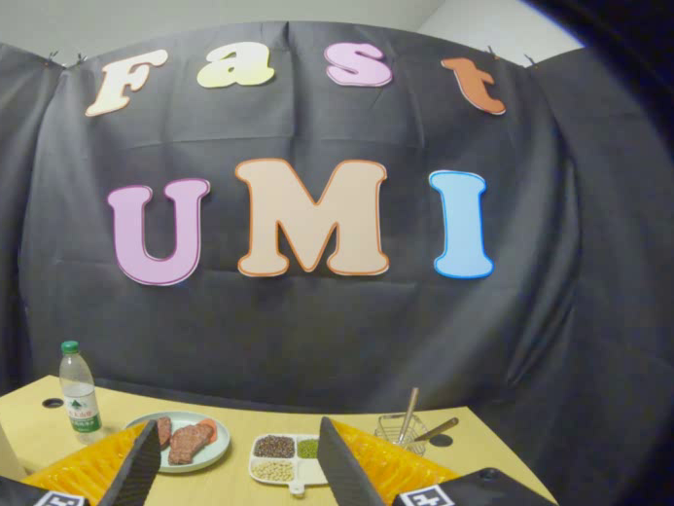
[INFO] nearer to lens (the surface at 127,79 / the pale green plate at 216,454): The pale green plate at 216,454.
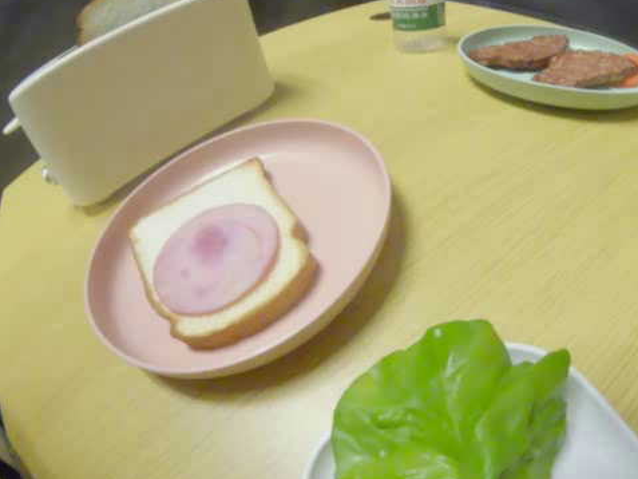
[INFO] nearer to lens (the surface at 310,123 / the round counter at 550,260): The round counter at 550,260.
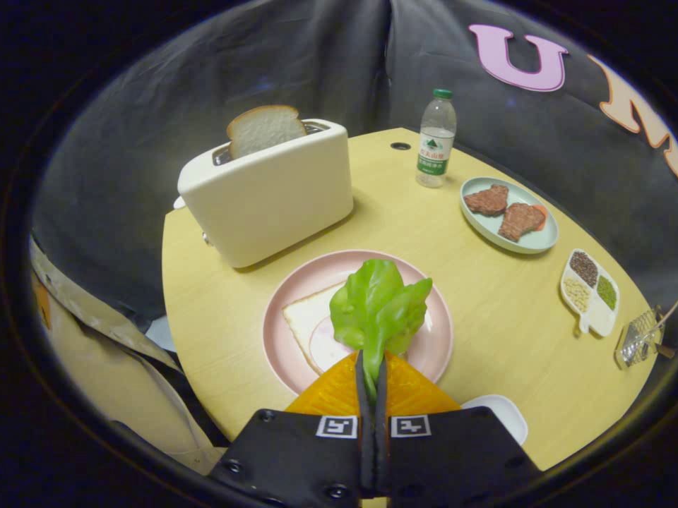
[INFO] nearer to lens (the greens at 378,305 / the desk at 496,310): The greens.
